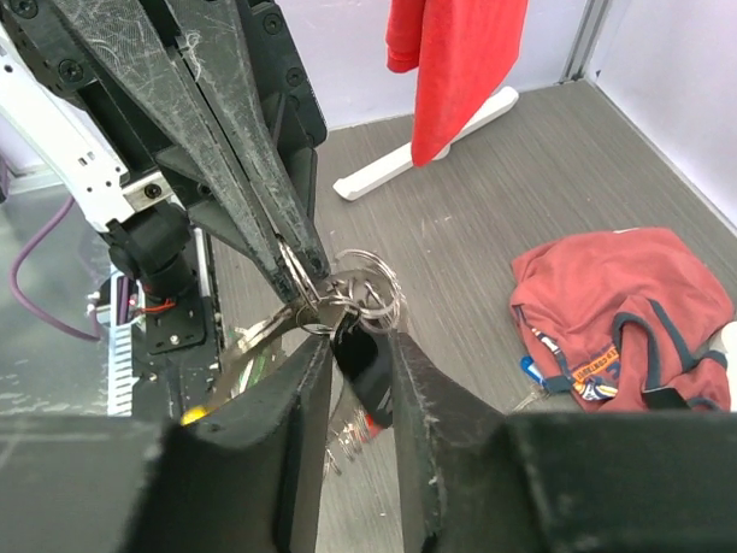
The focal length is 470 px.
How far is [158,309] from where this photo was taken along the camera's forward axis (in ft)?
1.922

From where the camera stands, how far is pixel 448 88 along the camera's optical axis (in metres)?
0.478

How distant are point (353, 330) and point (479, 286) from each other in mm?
502

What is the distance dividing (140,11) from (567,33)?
0.908 meters

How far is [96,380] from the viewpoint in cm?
54.6

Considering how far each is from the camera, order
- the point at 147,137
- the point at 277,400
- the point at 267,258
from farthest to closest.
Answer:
the point at 147,137, the point at 267,258, the point at 277,400

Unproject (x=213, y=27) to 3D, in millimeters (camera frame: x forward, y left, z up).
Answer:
(121, 40, 64)

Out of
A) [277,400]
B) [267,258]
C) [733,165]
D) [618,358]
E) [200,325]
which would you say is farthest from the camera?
[733,165]

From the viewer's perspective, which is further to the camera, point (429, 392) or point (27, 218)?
point (27, 218)

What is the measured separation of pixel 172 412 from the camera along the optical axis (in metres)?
0.522

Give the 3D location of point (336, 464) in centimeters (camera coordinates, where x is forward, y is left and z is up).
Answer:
(48.8, 3.3, -19.6)

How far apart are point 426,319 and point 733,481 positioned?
556 millimetres

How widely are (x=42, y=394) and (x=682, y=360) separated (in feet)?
2.353

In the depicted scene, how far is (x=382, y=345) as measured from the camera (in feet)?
0.459

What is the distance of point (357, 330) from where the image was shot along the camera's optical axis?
132mm

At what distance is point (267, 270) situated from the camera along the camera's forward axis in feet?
0.382

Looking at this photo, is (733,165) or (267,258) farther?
(733,165)

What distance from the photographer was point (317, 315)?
124 millimetres

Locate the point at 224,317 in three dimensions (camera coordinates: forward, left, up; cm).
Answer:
(59.4, 18.1, -5.2)

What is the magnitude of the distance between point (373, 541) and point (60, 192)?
0.680 metres

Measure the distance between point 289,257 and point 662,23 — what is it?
0.838 metres

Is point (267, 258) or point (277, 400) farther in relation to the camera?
point (267, 258)

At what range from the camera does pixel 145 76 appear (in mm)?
118
